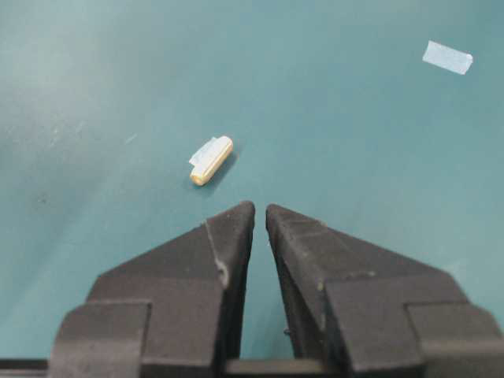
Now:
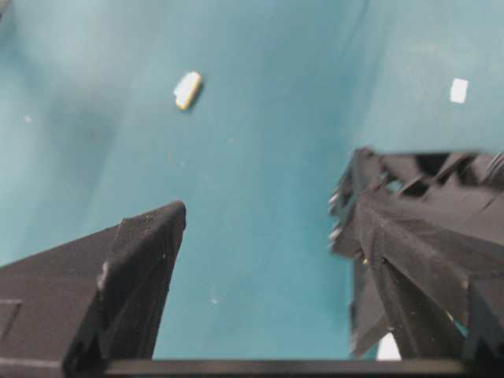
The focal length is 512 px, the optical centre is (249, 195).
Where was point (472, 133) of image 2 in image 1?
out of view
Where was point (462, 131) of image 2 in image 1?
out of view
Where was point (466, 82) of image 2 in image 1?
out of view
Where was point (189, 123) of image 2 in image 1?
[206, 206]
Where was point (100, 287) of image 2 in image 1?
on the gripper
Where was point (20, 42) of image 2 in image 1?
out of view
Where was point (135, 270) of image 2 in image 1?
on the gripper
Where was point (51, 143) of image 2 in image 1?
out of view
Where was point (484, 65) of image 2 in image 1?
out of view
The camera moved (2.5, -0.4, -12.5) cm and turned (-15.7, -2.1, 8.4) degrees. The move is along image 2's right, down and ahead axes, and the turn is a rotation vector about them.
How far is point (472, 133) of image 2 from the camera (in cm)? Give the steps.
Match in image 1: out of view, so can't triangulate
Depth ≈ 34.0 cm
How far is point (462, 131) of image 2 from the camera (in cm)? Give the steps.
Match in image 1: out of view, so can't triangulate
Depth ≈ 34.0 cm
